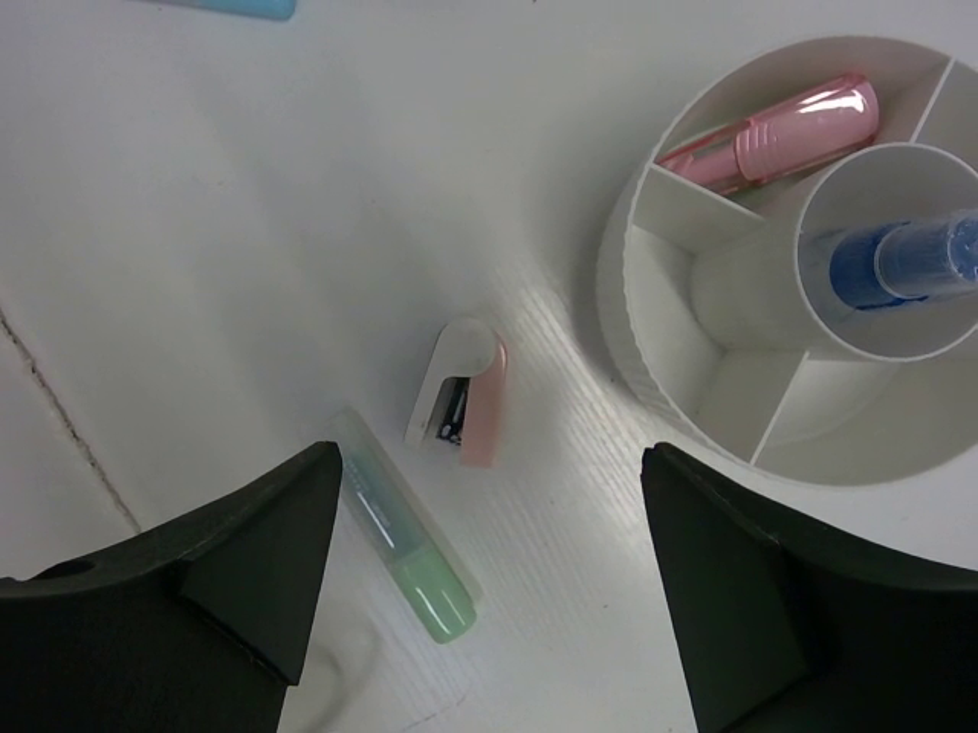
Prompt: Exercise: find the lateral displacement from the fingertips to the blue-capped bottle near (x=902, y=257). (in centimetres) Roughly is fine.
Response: 10 centimetres right

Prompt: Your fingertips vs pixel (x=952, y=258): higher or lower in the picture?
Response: Lower

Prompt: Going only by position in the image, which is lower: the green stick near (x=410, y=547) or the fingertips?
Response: The green stick near (x=410, y=547)

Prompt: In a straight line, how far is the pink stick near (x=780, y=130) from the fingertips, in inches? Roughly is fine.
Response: 7 inches

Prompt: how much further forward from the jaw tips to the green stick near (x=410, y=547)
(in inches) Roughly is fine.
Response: 2 inches

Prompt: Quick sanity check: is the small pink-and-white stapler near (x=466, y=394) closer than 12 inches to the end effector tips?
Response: Yes

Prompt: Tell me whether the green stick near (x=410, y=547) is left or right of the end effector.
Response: Left

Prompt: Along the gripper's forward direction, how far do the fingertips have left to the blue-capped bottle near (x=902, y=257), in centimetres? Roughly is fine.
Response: 3 centimetres

